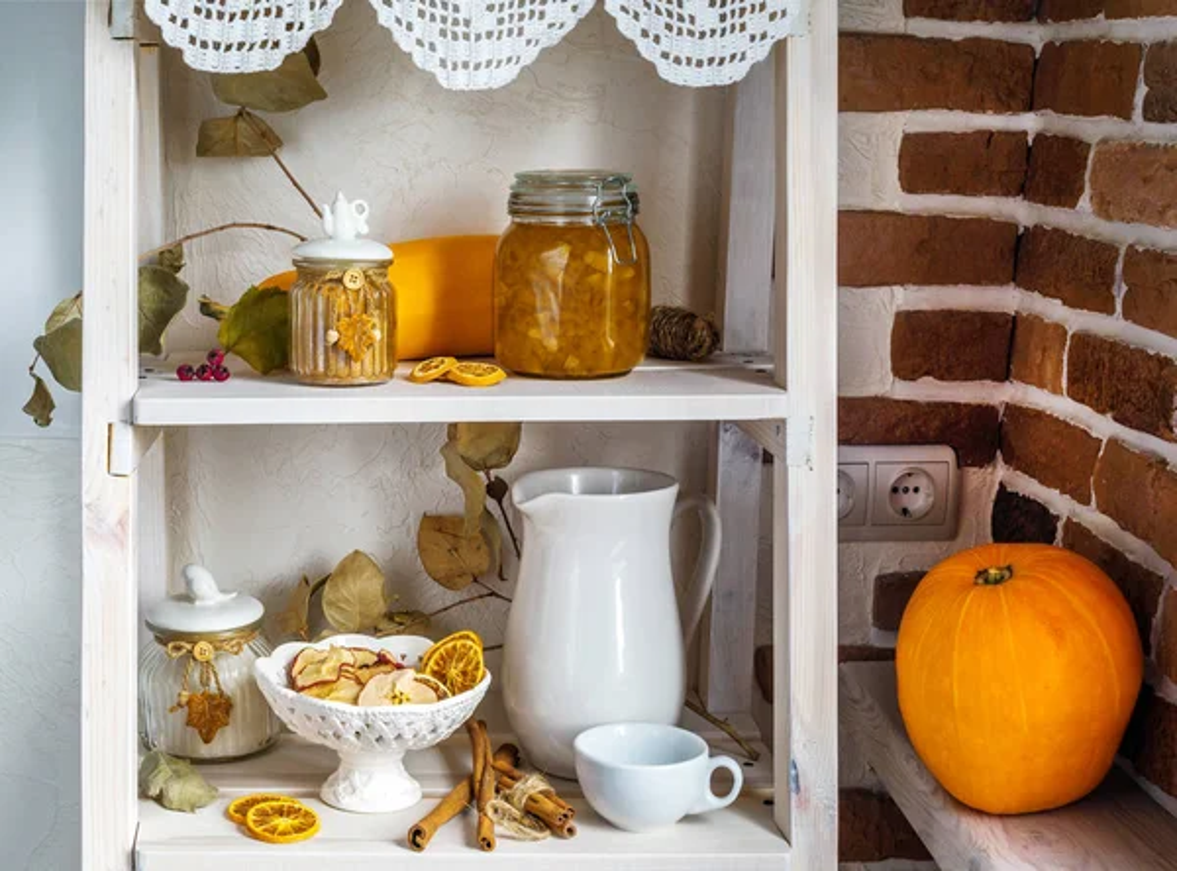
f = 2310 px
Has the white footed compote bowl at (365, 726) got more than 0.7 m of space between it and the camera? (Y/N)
Y
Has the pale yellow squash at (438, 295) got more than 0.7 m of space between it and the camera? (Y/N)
Y
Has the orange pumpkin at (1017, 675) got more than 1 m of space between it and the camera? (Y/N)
Y
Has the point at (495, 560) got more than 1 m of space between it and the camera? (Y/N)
Y
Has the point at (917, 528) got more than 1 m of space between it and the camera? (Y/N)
Y
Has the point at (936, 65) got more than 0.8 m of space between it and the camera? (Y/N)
Y
